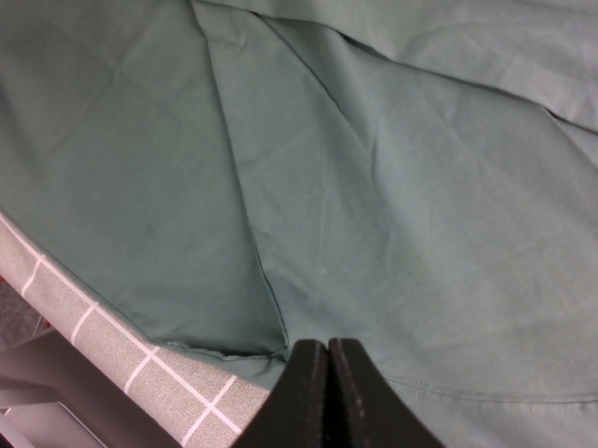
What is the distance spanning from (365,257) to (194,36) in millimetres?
187

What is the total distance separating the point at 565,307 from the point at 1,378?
506 mm

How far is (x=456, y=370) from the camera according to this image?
311 mm

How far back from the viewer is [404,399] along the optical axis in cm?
31.4

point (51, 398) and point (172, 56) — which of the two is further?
point (51, 398)

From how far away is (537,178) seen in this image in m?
0.322

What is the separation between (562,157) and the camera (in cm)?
32.1

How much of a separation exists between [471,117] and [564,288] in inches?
4.39

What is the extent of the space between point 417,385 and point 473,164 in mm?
132

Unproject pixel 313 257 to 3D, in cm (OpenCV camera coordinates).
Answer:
(0.9, 2.0, 33.6)

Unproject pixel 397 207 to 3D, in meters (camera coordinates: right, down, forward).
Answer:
(0.058, -0.010, 0.332)

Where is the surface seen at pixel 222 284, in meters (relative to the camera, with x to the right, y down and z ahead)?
(-0.047, 0.037, 0.347)

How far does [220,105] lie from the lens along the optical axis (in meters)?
0.369

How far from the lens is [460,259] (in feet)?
1.056

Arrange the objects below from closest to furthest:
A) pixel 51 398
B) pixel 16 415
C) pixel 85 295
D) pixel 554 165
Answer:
pixel 554 165 < pixel 85 295 < pixel 16 415 < pixel 51 398

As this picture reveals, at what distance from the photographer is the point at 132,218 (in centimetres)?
36.8

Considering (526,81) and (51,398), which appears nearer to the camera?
(526,81)

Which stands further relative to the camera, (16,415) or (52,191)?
(16,415)

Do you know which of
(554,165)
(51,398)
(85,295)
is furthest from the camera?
(51,398)

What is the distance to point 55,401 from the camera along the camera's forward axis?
562mm

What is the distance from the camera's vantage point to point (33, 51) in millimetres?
402

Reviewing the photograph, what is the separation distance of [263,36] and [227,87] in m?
0.041

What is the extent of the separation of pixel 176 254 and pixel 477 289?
18.3 cm
